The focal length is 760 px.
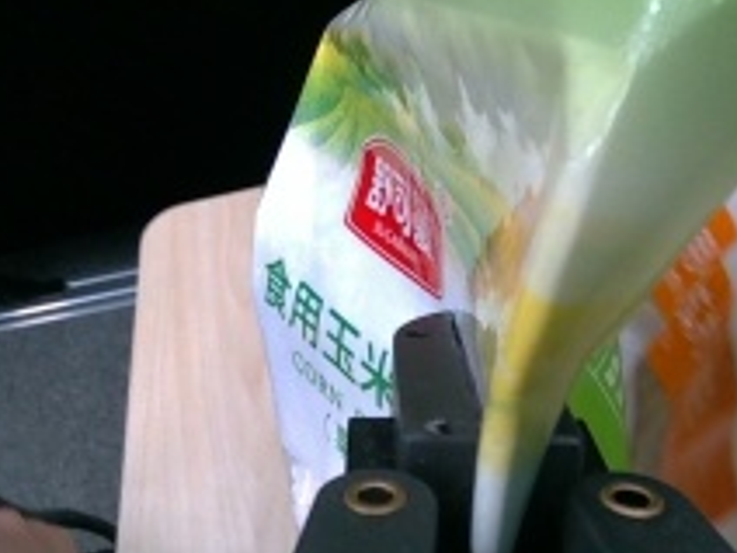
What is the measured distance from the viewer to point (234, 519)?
1.111 feet

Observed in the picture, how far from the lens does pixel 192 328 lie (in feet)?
1.348

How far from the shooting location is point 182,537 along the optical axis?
0.338 meters

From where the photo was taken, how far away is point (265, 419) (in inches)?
14.52

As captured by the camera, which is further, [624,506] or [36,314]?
[36,314]

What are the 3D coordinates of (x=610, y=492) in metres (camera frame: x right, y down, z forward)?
(0.023, 0.021, 0.072)

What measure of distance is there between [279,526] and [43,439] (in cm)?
94.2

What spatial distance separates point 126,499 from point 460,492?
31.4 centimetres

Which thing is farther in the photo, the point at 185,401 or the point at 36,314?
the point at 36,314

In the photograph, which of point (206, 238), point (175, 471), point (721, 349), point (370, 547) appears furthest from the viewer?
point (206, 238)

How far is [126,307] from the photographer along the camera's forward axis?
1.278 metres

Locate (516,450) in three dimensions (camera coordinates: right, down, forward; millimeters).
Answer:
(14, 17, 72)

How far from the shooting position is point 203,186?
1.099 m

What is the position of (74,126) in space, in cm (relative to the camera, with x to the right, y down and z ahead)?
(-38.5, -19.5, 100.6)

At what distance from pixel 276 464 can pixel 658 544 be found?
1.000ft

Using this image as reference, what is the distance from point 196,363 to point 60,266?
3.345 feet

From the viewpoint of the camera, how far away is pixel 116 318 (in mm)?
1268

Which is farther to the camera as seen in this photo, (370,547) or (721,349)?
(721,349)

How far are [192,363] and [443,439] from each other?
336 mm

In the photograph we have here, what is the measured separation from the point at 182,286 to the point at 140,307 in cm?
2.6

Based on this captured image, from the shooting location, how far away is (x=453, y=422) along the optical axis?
8.0 cm

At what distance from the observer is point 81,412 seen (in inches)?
45.81

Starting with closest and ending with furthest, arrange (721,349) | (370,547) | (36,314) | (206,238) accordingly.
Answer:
(370,547), (721,349), (206,238), (36,314)
